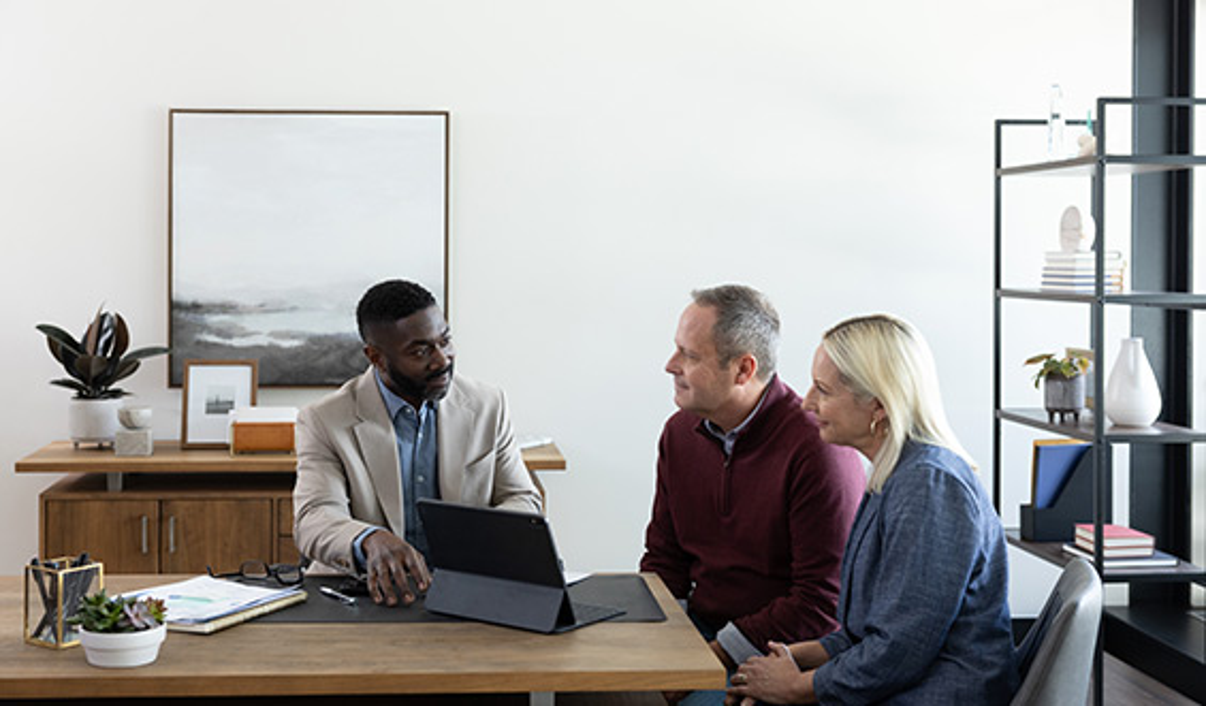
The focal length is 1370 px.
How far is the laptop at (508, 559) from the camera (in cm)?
242.8
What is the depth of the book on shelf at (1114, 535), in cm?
413.3
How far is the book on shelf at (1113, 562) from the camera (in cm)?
410.5
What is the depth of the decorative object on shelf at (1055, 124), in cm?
428.9
